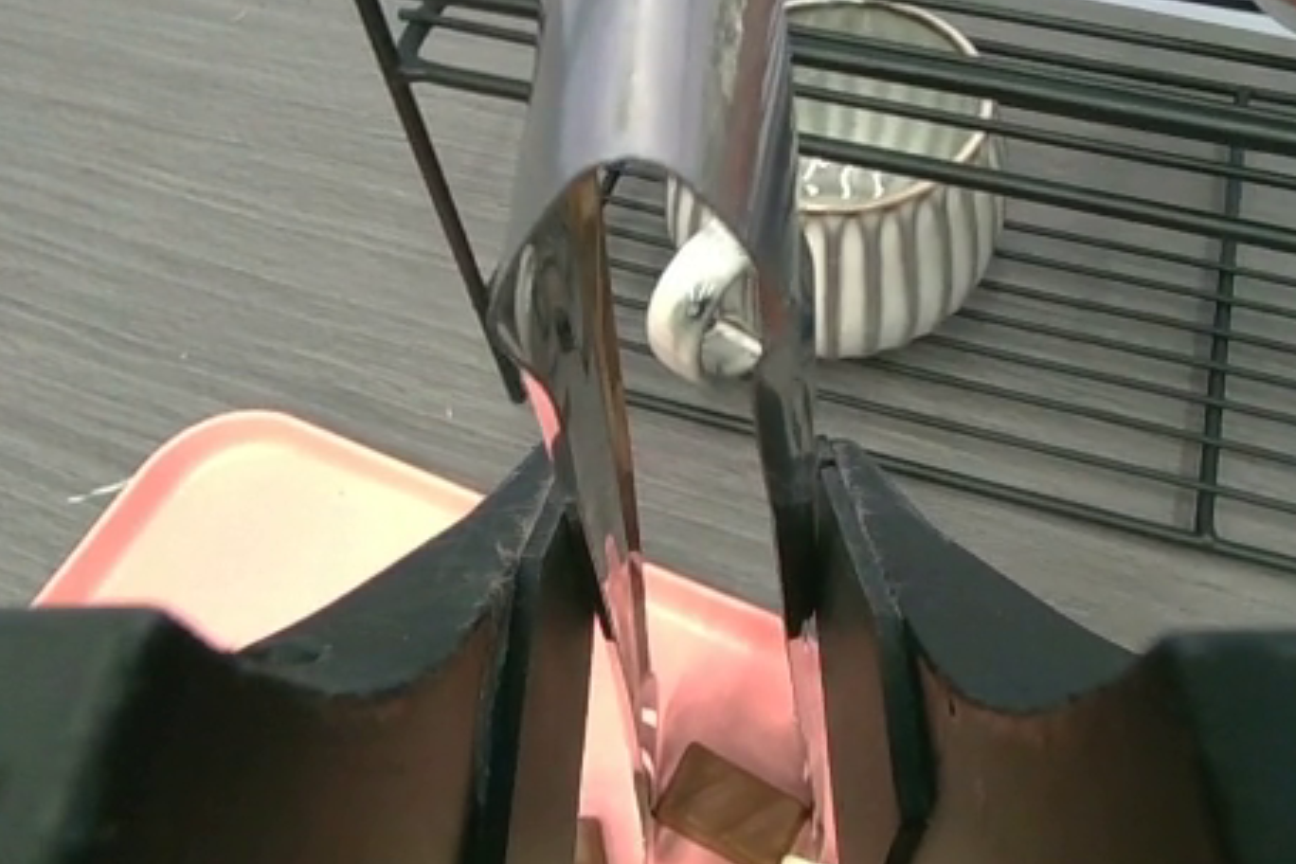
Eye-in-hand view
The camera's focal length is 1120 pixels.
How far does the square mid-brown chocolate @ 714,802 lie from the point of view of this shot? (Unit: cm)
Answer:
27.5cm
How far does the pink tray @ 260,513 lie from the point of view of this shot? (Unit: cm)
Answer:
34.0cm
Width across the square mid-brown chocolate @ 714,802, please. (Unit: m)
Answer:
0.020m
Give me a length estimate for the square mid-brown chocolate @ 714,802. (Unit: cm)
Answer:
3.3cm
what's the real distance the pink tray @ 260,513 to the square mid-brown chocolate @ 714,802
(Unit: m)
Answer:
0.166m
